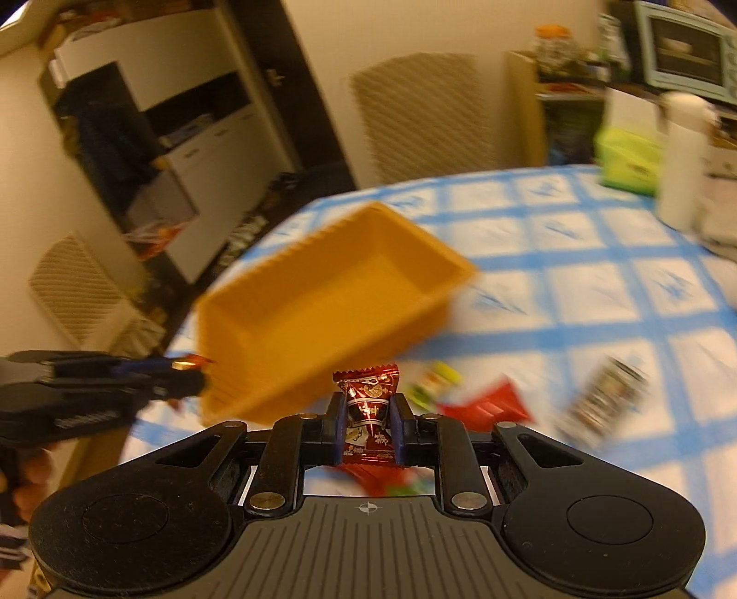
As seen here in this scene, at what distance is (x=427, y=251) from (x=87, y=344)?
6.249 ft

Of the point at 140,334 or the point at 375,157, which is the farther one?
the point at 140,334

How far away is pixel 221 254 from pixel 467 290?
88.52 inches

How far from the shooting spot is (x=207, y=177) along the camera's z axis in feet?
6.93

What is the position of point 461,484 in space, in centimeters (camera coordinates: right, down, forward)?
(1.9, 3.3, 6.2)

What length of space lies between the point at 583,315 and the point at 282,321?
34.3 cm

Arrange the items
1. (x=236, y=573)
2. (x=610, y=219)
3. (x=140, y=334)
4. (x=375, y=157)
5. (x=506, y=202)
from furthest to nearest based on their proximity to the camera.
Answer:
(x=140, y=334) > (x=375, y=157) > (x=506, y=202) > (x=610, y=219) > (x=236, y=573)

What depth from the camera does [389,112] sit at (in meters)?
1.00

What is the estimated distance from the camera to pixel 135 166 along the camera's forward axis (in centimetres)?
164.2

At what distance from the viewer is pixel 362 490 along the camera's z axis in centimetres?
24.8

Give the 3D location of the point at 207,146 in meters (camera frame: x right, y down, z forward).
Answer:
(-1.159, -1.248, 2.085)

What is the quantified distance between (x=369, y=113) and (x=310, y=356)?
0.97 metres

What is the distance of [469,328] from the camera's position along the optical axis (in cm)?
32.7

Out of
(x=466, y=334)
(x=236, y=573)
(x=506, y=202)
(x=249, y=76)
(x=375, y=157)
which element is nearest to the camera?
(x=236, y=573)

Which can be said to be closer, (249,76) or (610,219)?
(610,219)

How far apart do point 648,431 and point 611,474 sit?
22.4 cm

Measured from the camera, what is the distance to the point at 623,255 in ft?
1.05

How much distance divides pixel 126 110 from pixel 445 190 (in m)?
2.21

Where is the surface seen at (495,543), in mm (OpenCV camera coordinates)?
(21, 37, 45)

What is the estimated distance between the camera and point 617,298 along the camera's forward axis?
286 millimetres

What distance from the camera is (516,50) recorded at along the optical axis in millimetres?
858

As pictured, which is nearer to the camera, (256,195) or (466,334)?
(466,334)

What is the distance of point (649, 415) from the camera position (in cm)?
20.1
